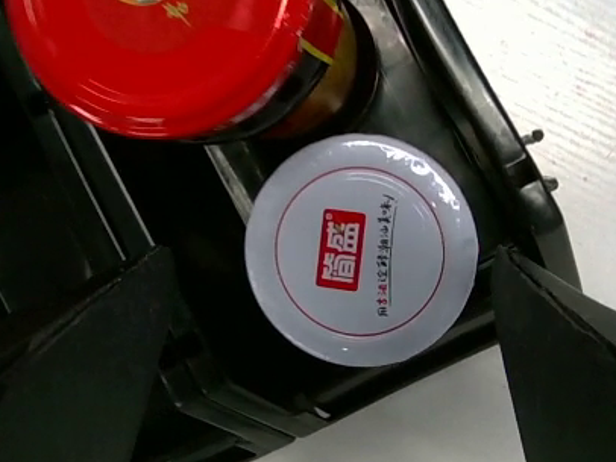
> Depth-wise, pixel (x=413, y=231) or pixel (x=20, y=305): which comes first?
Pixel (x=413, y=231).
> Find the depth of the silver-lidded jar located at (x=361, y=249).
Roughly 0.153 metres.
> Is pixel (x=607, y=377) nearer the camera than pixel (x=519, y=409), or is it the reverse?
Pixel (x=607, y=377).
